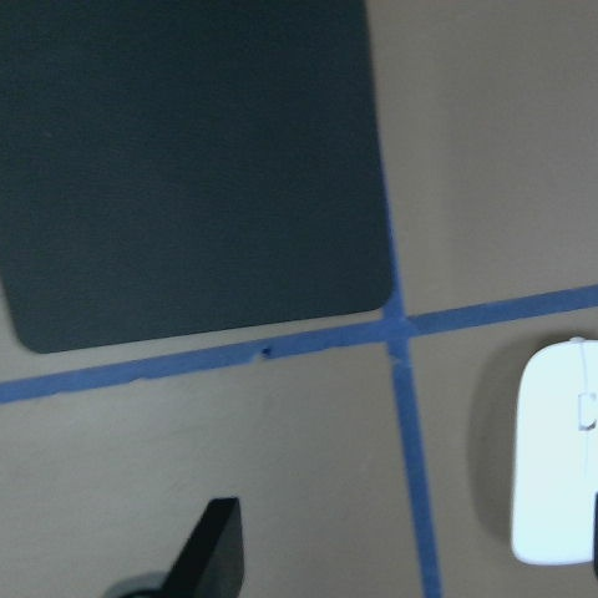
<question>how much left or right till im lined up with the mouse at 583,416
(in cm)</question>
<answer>Approximately 7.8 centimetres to the right.</answer>
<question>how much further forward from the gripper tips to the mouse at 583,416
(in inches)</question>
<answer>The mouse at 583,416: 3.4 inches.</answer>
